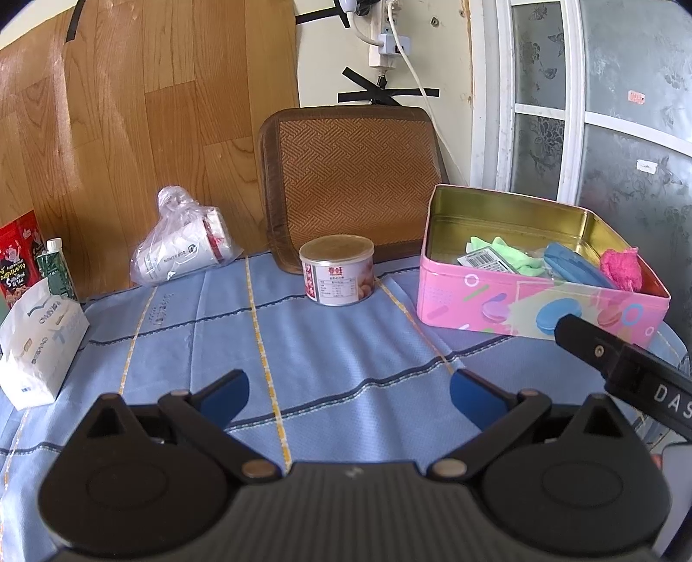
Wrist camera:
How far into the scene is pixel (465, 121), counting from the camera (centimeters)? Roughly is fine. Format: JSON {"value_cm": 63}
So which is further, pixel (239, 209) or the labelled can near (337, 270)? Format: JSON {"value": "pixel (239, 209)"}
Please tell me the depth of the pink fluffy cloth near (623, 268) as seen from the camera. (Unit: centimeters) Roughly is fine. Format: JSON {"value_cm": 28}
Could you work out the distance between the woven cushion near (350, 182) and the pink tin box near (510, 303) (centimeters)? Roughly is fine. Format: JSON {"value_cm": 37}
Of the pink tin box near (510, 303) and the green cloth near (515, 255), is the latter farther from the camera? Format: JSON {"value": true}
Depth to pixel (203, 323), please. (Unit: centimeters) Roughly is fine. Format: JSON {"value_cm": 33}
